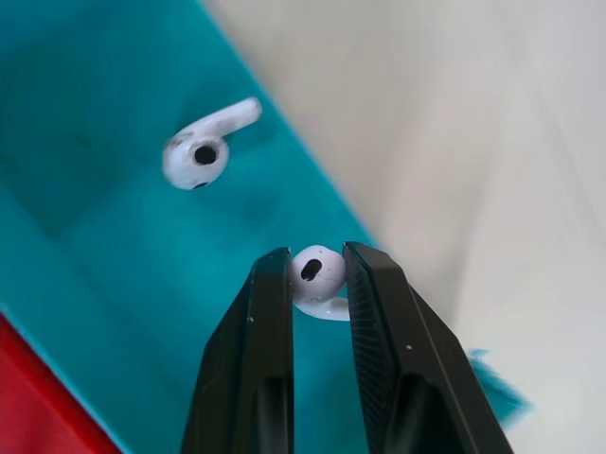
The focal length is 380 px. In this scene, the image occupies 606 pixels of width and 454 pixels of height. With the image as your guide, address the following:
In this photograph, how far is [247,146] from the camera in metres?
0.17

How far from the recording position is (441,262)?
0.638 ft

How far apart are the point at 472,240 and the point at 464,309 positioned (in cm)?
3.7

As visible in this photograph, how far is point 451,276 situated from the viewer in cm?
19.5

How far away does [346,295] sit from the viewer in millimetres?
115

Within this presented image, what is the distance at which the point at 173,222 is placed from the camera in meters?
0.16

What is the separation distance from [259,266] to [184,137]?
0.08m

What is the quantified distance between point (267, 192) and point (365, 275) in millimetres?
99

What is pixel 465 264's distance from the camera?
0.20 meters

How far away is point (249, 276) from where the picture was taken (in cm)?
7.9

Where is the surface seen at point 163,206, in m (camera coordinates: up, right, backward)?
(0.009, -0.059, -0.162)

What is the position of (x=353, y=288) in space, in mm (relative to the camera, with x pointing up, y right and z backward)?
(-14, 13, -86)

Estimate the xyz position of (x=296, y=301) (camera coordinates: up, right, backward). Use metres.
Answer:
(-0.019, 0.000, -0.097)

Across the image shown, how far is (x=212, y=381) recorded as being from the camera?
6.1 centimetres

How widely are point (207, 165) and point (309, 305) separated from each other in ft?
0.25

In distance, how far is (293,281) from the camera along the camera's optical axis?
9.4cm

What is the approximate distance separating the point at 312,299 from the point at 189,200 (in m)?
0.09
